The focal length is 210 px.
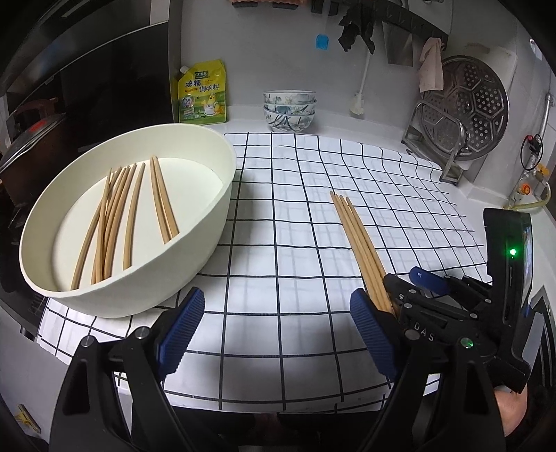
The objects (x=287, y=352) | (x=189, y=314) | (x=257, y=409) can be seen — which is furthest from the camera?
(x=287, y=352)

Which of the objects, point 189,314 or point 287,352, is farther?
point 287,352

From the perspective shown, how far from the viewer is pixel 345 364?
150 mm

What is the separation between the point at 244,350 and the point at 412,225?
11.45 inches

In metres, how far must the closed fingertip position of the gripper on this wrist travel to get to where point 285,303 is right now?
0.064

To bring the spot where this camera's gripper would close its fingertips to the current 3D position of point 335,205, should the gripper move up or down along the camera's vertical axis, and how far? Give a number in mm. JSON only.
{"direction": "up", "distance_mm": 74}

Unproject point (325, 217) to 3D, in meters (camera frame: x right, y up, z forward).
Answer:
(0.062, 0.020, 0.271)

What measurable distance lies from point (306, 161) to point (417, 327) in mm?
323

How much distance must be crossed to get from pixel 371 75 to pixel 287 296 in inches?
23.16

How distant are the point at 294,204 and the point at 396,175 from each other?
0.262 metres

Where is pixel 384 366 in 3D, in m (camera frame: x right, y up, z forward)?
(0.043, -0.054, 0.066)

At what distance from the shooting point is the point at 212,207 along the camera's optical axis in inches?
5.81

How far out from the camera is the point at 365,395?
12.9 centimetres

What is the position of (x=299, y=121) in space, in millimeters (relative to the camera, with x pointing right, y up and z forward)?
(45, 235, 404)

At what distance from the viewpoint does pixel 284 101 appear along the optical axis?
369 mm

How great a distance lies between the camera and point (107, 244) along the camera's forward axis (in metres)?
0.175

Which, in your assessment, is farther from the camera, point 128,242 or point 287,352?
point 128,242

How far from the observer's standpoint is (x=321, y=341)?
6.50 inches

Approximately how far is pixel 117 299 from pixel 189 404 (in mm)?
94

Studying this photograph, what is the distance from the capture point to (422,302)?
0.440 feet

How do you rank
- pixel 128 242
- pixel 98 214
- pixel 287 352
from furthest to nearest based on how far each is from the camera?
1. pixel 98 214
2. pixel 128 242
3. pixel 287 352

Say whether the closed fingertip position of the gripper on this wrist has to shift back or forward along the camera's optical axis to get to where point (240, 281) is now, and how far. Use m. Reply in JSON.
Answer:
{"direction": "forward", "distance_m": 0.068}

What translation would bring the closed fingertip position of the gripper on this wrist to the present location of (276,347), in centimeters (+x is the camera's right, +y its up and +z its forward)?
(-0.1, -5.9, 2.8)

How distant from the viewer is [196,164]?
289mm

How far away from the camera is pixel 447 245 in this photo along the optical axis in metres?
0.261

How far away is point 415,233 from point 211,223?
28.2cm

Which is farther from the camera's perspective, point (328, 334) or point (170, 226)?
point (170, 226)
